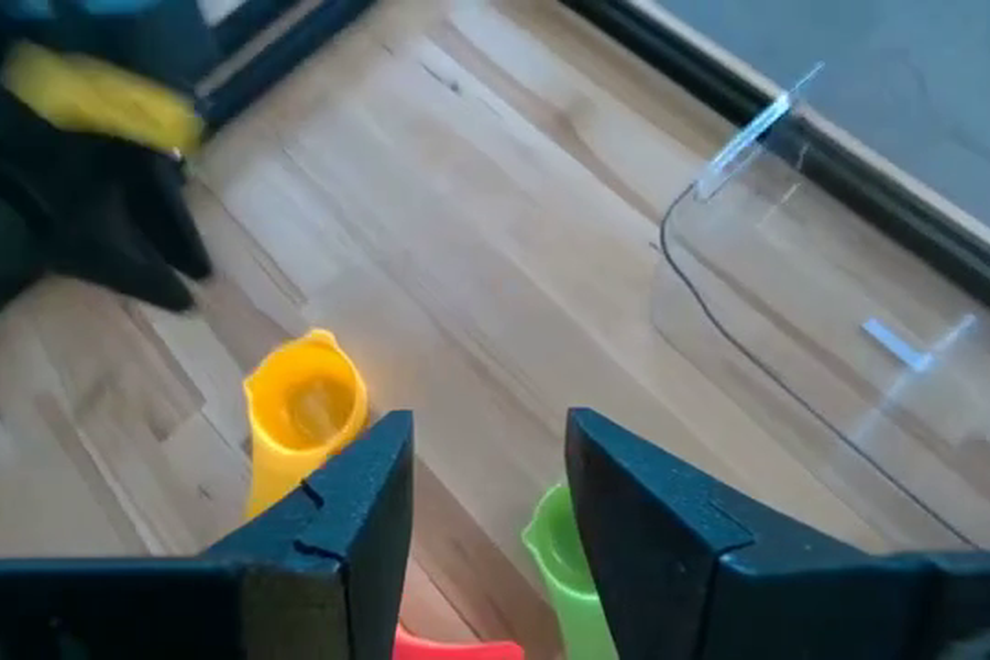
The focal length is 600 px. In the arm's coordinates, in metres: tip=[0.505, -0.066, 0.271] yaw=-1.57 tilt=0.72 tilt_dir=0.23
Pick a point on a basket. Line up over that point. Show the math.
Basket: at (814, 296)
Spot straight below the gripper: (543, 505)
Error right in the image ≈ 0.175 m
Error up in the image ≈ 0.128 m
Image right, in the arm's axes = (cos(yaw), sin(yaw)) = (cos(-1.57), sin(-1.57)) = (0.001, -1.000)
Image up, in the arm's axes = (-sin(yaw), cos(yaw)) = (1.000, 0.001)
Move = error right × image right + error up × image up = 0.175 × (0.001, -1.000) + 0.128 × (1.000, 0.001) = (0.128, -0.175) m
Goal = tip + move = (0.505, -0.066) + (0.128, -0.175) = (0.633, -0.241) m
Distance to move = √(0.128² + (-0.175)²) = 0.217 m
Lined up already (within 0.02 m)? 0.217 ≥ 0.02, so no
